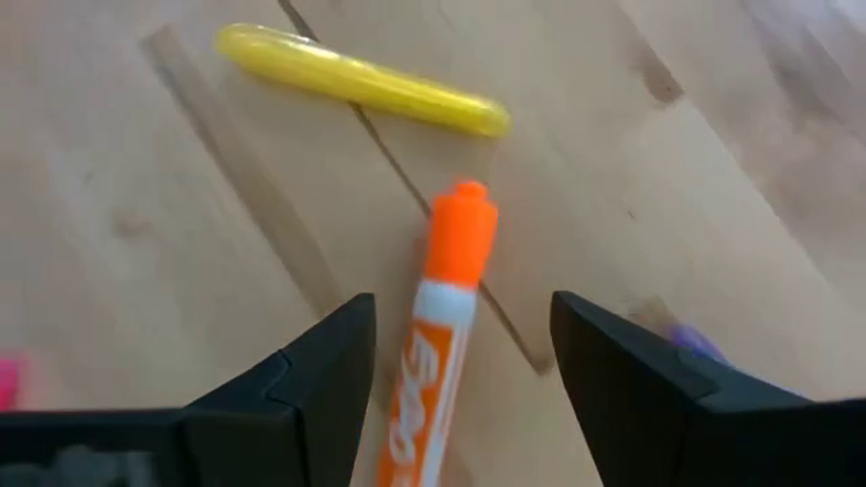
To put a marker next to the orange marker at (464, 211) on the side nearest the yellow marker at (278, 54), should it go on the right or left of the orange marker at (464, 211) in the photo?
=> Left.
An arrow in the image starts at the yellow marker at (278, 54) and ends at the orange marker at (464, 211). Ignoring vertical movement, which way does it point, right or left?
=> Right.
If the photo were rotated 90 degrees clockwise, which would be further right: the yellow marker at (278, 54) or the orange marker at (464, 211)?
=> The yellow marker.
